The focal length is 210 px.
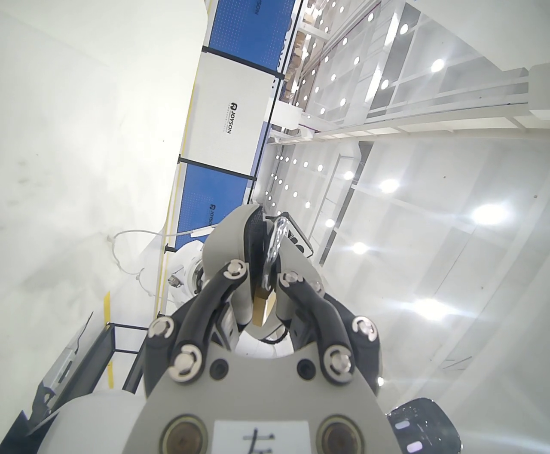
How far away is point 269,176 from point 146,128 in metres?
9.566

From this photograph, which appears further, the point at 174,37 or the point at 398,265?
the point at 398,265

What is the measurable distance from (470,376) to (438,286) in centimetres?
227.1

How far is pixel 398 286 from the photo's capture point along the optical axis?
6234mm

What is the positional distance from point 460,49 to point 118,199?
27.004 ft

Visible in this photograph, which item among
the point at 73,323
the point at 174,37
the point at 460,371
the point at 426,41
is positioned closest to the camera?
the point at 73,323

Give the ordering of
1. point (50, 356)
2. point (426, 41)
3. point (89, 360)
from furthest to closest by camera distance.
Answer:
point (426, 41), point (89, 360), point (50, 356)

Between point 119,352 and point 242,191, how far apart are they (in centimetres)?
276.5

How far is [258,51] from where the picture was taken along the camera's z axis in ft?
8.206

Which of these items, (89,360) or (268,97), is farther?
(268,97)

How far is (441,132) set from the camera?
5.704 meters

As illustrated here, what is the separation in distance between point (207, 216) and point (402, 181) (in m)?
6.380

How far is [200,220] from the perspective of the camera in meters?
3.382

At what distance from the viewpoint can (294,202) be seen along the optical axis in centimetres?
980.3

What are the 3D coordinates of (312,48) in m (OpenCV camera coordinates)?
(2.050, -8.138, 8.941)

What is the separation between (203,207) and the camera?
3.300 m

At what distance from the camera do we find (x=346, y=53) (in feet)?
25.801

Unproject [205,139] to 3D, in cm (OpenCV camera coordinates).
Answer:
(-88.5, -125.5, 290.4)

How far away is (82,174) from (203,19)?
1.552ft

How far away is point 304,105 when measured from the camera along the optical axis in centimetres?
986.7

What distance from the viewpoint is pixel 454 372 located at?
484.4 cm

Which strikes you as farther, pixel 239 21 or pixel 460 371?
pixel 460 371

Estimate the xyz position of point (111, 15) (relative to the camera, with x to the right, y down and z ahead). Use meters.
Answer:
(-0.155, -0.211, 0.179)
